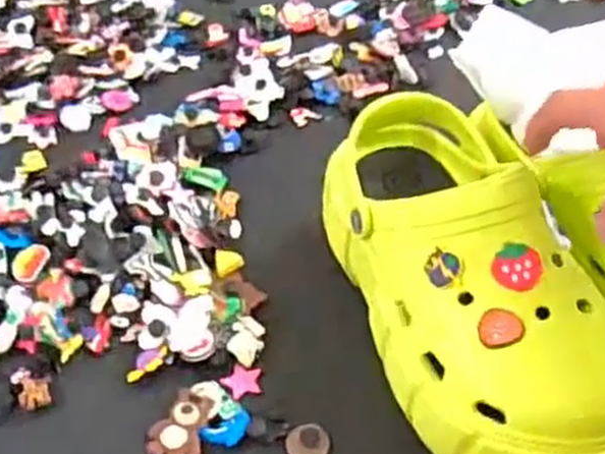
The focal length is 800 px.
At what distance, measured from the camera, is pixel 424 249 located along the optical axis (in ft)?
1.434

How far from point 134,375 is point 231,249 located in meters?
0.115

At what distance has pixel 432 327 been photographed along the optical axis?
42.9 cm

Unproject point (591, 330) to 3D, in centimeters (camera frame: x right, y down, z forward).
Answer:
(14.4, 5.1, 40.0)

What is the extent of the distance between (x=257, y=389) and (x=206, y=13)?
0.423m

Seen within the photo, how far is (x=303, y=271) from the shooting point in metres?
0.557

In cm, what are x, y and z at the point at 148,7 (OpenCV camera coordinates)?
(-14.8, -21.0, 77.4)

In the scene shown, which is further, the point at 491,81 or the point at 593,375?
the point at 491,81

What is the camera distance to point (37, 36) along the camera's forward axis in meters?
0.737

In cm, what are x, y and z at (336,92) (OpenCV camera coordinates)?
(2.9, -11.4, 68.2)

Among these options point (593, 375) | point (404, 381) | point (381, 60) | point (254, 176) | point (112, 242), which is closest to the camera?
point (593, 375)

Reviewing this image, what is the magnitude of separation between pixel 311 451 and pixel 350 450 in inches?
0.94

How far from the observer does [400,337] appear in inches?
17.56

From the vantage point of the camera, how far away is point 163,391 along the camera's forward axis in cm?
48.2

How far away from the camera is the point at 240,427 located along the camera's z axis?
1.516ft

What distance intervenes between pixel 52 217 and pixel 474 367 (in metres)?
0.307

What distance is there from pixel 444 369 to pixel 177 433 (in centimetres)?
15.8

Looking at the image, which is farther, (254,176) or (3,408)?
(254,176)

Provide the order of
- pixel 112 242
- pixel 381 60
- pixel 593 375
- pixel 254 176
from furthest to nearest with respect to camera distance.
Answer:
pixel 381 60 > pixel 254 176 > pixel 112 242 > pixel 593 375

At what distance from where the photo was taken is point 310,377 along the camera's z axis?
49.3 centimetres

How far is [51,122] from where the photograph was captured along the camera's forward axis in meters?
0.666

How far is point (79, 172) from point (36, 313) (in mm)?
125
